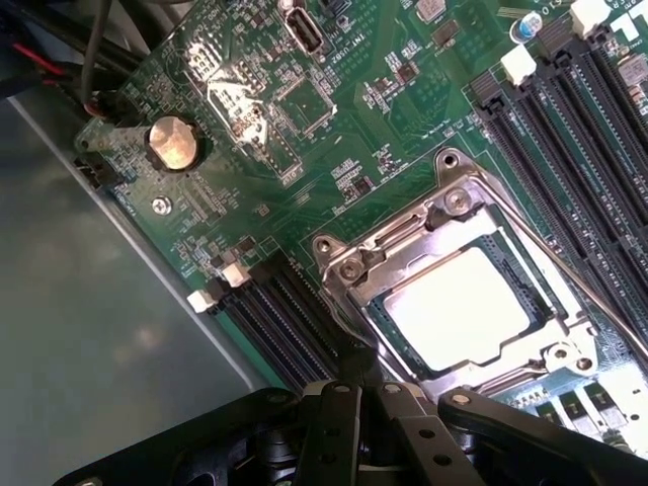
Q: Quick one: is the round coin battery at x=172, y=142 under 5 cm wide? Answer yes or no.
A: yes
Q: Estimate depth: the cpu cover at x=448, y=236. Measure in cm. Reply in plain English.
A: Seen from the camera, the cpu cover at x=448, y=236 lies at a depth of 13.8 cm.
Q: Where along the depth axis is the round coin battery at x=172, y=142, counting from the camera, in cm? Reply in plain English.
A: Measured from the camera, the round coin battery at x=172, y=142 is 15.0 cm away.
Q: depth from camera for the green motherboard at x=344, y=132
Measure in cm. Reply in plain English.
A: The green motherboard at x=344, y=132 is at a depth of 14.1 cm.
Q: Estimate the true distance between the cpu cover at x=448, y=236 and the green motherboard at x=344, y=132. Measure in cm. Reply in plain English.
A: Going straight from the cpu cover at x=448, y=236 to the green motherboard at x=344, y=132 covers 5.2 cm.
